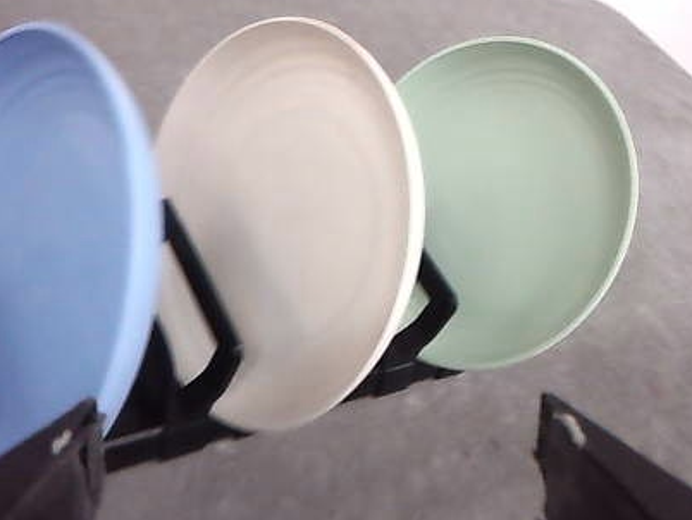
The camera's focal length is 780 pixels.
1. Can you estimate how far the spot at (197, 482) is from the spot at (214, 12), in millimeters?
456 mm
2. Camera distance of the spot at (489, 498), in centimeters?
46.6 cm
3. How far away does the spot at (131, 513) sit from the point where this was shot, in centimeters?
38.3 cm
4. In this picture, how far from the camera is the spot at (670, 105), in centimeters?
93.7 cm
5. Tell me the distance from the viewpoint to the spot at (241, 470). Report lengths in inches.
16.5 in
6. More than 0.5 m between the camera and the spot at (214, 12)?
Yep
